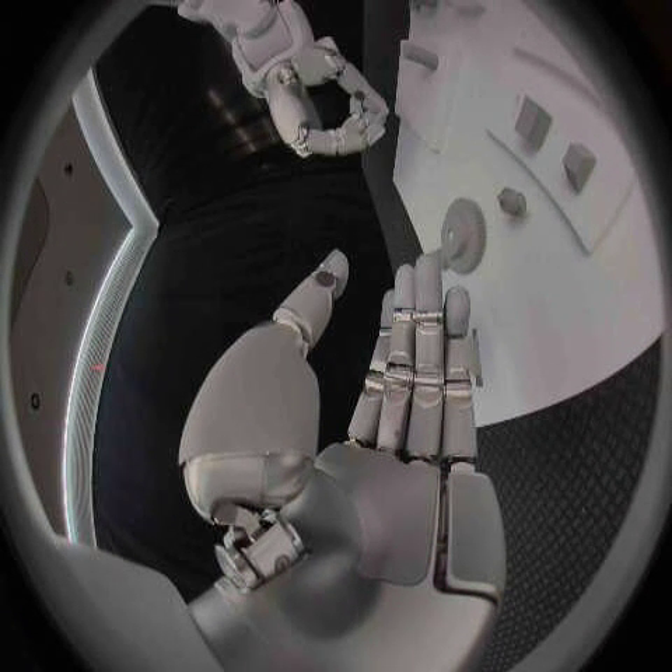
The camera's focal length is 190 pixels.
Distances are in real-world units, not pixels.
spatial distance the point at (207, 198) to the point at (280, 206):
80.5 cm.
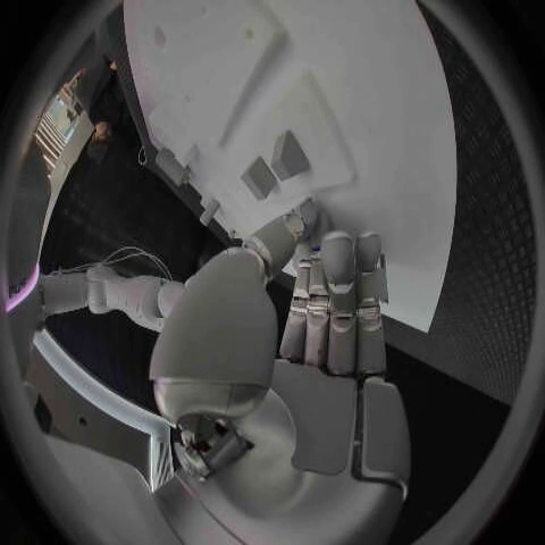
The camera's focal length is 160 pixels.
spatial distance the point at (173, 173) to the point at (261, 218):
17.4 cm.
